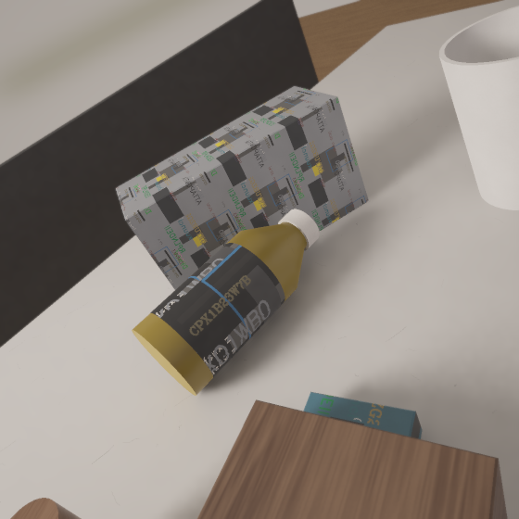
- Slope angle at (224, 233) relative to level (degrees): 90°
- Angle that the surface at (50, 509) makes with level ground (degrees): 0°
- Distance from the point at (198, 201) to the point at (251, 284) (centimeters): 8.1 cm
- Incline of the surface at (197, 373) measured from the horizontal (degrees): 87°
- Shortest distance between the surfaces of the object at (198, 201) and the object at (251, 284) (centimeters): 0.8 cm
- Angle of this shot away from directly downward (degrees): 56°
